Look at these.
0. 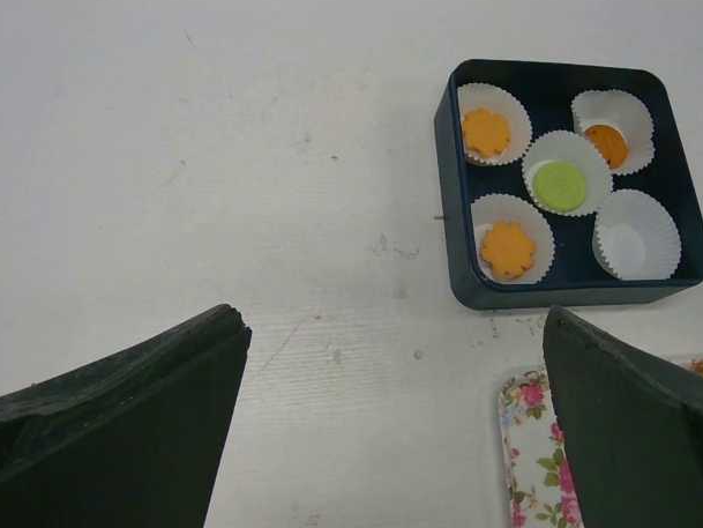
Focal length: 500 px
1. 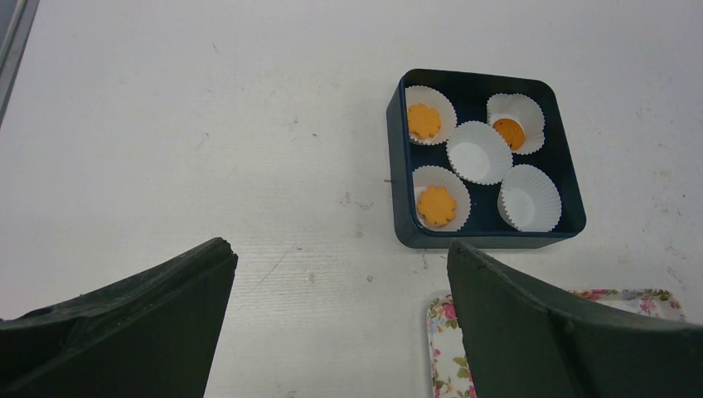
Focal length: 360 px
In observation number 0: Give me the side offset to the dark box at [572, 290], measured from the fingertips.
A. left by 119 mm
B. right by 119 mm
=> B
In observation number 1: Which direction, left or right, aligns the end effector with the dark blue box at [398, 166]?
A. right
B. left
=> A
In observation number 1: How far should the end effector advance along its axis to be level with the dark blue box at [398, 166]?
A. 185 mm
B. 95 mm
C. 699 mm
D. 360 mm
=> A
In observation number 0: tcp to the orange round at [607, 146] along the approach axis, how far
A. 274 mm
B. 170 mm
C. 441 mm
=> A
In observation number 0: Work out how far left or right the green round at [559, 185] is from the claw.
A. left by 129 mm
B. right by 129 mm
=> B
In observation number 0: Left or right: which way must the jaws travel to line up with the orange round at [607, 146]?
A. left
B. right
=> B
